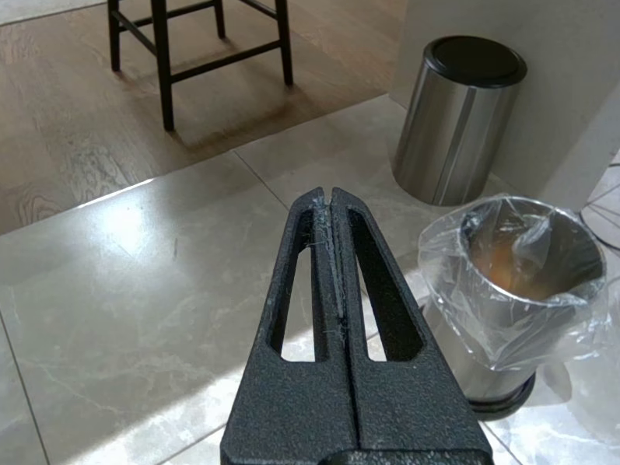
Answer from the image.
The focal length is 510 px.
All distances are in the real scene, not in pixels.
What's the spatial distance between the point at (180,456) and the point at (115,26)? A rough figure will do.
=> That's roughly 1252 mm.
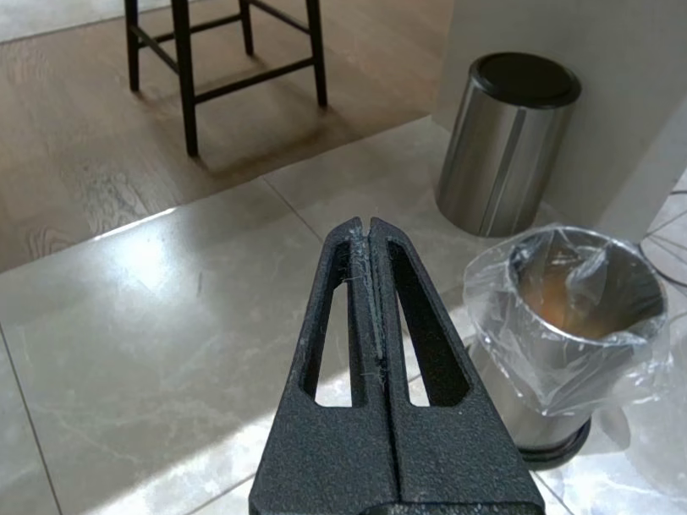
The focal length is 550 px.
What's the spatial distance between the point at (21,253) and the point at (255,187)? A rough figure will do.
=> That's roughly 515 mm.
